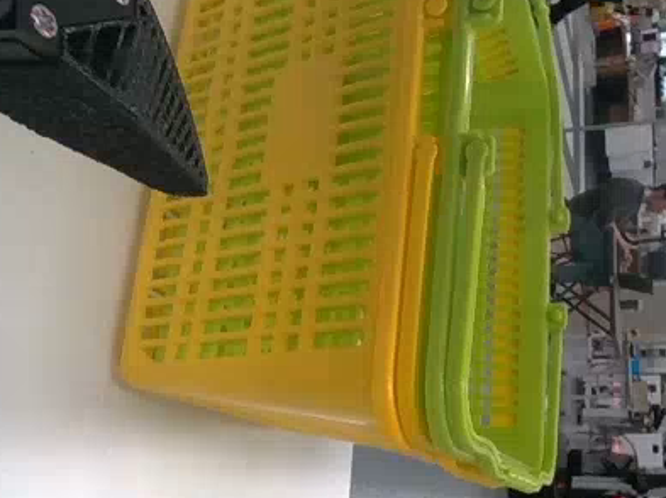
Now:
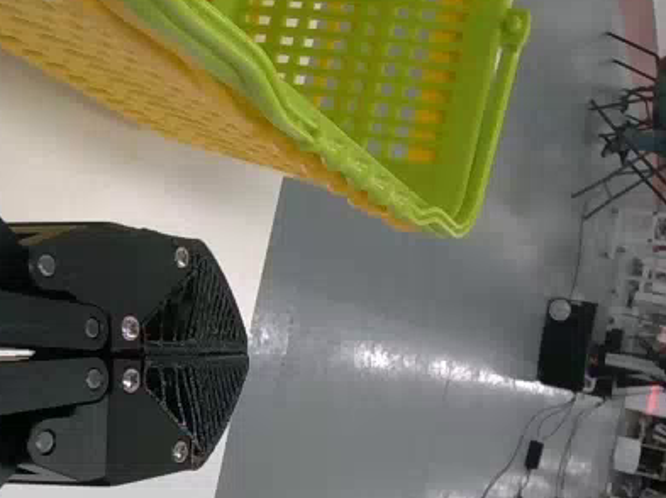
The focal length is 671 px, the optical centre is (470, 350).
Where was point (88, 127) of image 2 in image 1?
[247, 441]
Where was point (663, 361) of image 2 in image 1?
[629, 477]
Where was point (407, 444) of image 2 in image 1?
out of view
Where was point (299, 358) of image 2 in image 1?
out of view
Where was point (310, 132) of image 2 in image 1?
[505, 473]
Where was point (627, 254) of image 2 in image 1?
[569, 376]
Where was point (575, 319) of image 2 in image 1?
hidden
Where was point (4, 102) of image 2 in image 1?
[203, 444]
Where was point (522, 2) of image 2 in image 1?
hidden
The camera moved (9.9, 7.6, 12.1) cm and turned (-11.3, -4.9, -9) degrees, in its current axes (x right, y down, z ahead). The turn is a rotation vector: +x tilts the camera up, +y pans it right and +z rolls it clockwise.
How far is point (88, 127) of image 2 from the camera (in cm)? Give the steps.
Same point in image 1: (247, 441)
Lens distortion: small
Without the rotation = (247, 441) rotated by (11.3, 4.9, 9) degrees = (309, 277)
Shift in x = 309 - 88 = 221 px
Pixels from centre = 309 - 470 = -161 px
Depth = (focal length * move right - pixels from centre * move ahead) / shift = (671 * 9.9 - (-161) * 12.1) / 221 = (6642.9 - (-1948.1)) / 221 = 8591 / 221 = 38.9 cm
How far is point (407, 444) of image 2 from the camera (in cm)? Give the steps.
Same point in image 1: out of view, so can't triangulate
Depth ~ 270.3 cm
